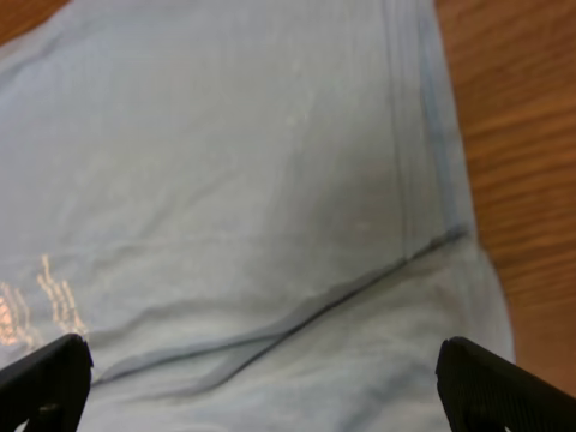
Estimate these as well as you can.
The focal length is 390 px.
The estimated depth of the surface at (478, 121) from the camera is 20.0 cm.
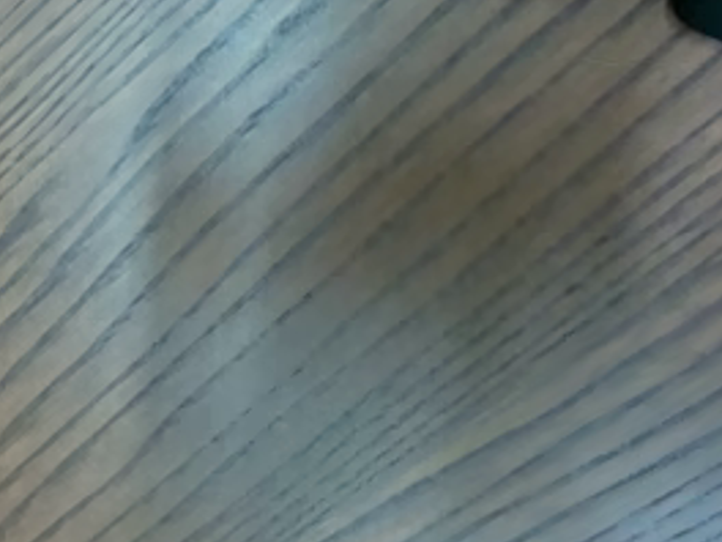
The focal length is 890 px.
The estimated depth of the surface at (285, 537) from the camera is 24.6 cm.
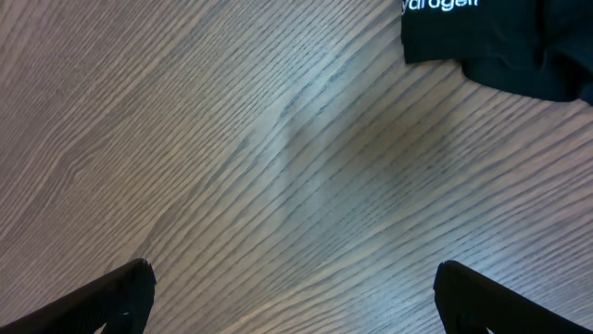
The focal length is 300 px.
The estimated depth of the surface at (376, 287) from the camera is 24.6 cm.
